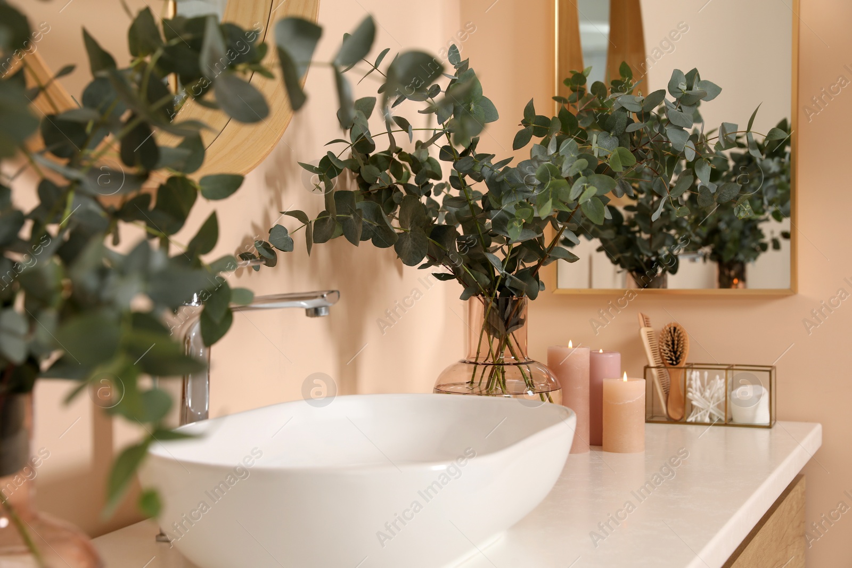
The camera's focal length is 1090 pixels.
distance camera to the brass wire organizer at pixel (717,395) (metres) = 1.66
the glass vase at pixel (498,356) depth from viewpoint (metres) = 1.46
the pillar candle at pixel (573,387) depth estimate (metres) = 1.55
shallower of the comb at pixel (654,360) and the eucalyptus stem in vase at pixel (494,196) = eucalyptus stem in vase
